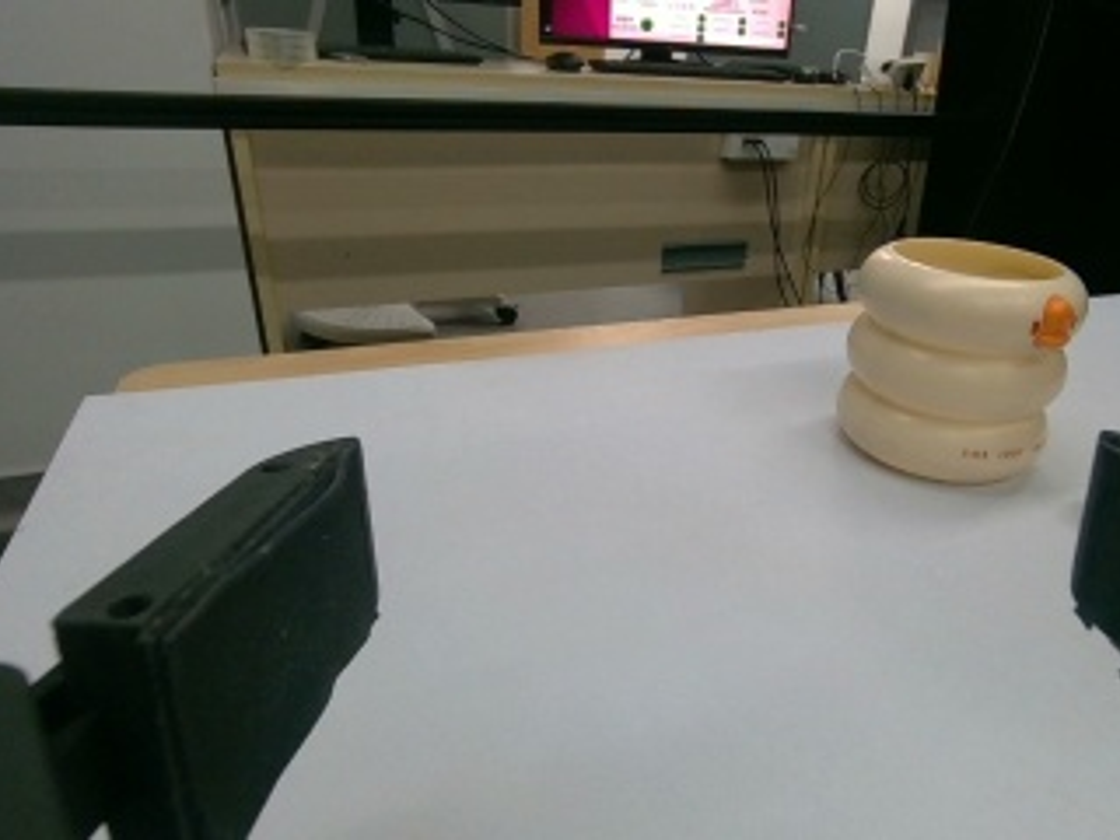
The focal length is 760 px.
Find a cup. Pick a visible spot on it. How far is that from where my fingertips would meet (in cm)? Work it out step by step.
Where the fingertips would meet: pixel (709, 470), depth ≈ 11.4 cm
Cup: pixel (971, 320), depth ≈ 32.4 cm
Ahead = object depth − fingertip depth = 32.4 − 11.4 = 21.0 cm
Right of the fingertips ≈ 13.0 cm
Down from the fingertips ≈ -5.0 cm
Total distance = √(ahead² + right² + down²) = √(21.0² + 13.0² + (-5.0)²) = 25.2 cm
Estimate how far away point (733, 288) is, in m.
1.749
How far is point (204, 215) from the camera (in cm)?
124.8
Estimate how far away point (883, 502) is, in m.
0.349
